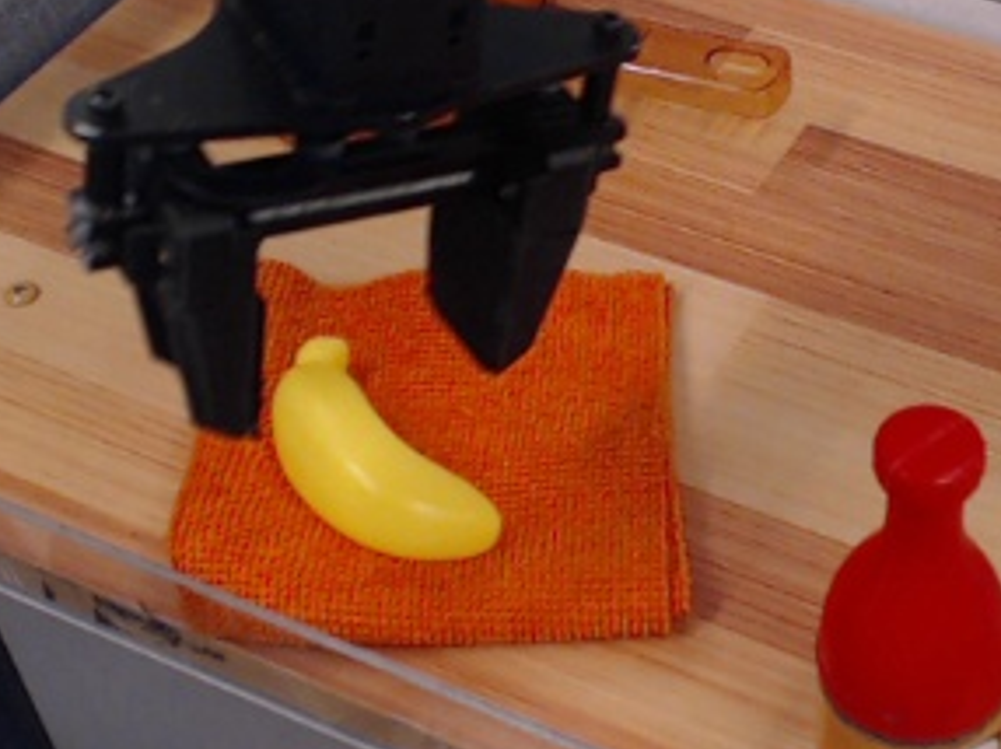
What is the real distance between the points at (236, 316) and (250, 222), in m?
0.018
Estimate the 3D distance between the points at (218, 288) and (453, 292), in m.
0.069
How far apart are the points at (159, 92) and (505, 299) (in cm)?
8.0
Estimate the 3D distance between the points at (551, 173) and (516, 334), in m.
0.038
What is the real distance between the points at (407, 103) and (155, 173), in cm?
4.2
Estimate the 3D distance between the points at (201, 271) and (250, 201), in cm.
1.6
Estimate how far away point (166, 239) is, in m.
0.342
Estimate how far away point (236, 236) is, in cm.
34.3
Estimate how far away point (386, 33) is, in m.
0.339
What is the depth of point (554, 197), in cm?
37.9
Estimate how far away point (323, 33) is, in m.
0.336
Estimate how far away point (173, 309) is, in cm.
34.8
